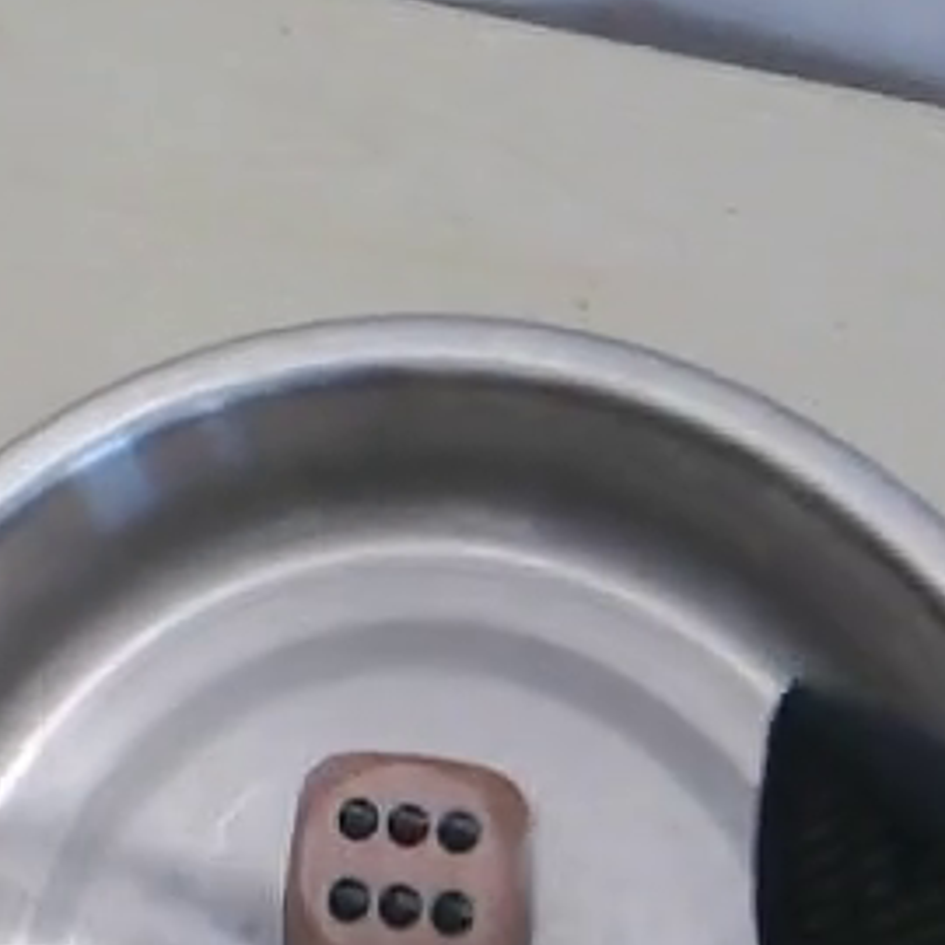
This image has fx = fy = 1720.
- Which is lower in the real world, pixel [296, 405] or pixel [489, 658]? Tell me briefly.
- It's pixel [489, 658].
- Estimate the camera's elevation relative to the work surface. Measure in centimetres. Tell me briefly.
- The camera is at 25.4 centimetres.
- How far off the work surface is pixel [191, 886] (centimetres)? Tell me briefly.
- Its height is 0.0 centimetres.
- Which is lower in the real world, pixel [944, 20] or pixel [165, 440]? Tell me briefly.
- Pixel [944, 20] is lower.
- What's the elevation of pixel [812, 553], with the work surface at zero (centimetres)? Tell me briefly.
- Its height is 3.2 centimetres.
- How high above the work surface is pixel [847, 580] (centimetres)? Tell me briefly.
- It's 3.2 centimetres up.
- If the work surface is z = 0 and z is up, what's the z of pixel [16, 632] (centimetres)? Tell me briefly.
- Its height is 2.4 centimetres.
